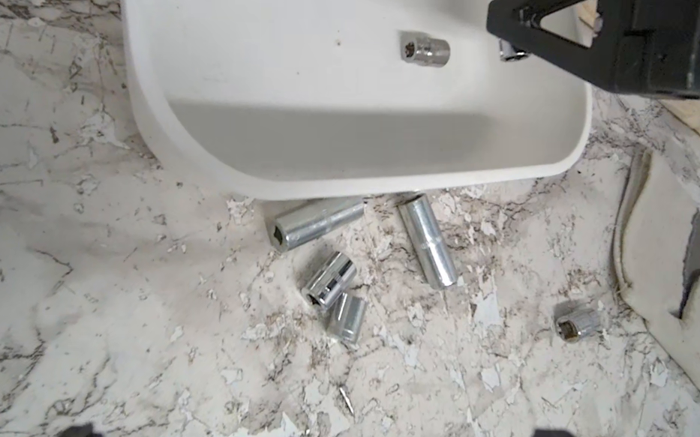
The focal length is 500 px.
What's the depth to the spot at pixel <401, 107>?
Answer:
Somewhere near 292 mm.
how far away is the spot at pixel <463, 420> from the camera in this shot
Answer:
Maybe 301 mm.
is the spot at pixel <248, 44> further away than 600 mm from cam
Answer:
no
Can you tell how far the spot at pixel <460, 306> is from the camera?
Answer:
I'd estimate 309 mm.
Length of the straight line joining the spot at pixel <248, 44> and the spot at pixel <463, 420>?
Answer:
~225 mm
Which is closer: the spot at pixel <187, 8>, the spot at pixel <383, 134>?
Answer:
The spot at pixel <187, 8> is nearer.
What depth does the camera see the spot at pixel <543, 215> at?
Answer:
Roughly 360 mm.
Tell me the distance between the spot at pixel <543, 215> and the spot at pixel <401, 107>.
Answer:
~136 mm
